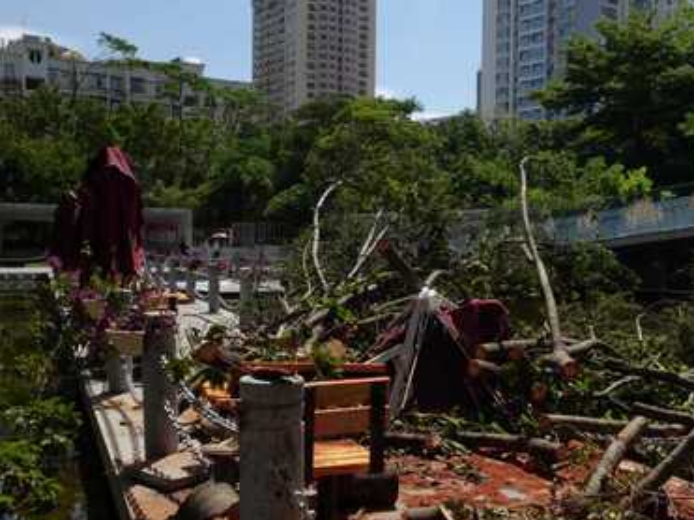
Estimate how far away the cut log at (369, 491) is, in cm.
575.8
